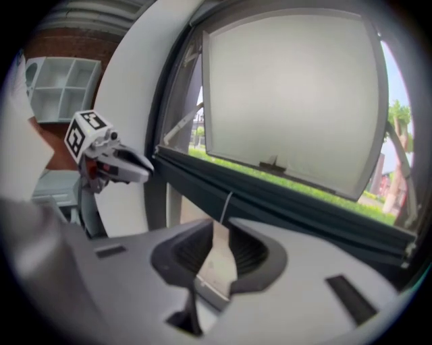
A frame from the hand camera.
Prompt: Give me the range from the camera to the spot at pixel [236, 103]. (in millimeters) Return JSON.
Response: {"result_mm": 435}

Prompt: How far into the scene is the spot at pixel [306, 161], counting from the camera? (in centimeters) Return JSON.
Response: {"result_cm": 32.9}

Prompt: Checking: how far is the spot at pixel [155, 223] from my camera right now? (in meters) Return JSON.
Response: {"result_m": 0.535}

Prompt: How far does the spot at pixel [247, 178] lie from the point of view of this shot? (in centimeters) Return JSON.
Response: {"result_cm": 16.5}

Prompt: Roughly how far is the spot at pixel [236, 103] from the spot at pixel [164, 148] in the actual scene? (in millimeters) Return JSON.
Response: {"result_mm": 383}

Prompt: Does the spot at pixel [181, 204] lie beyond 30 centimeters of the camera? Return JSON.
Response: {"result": true}

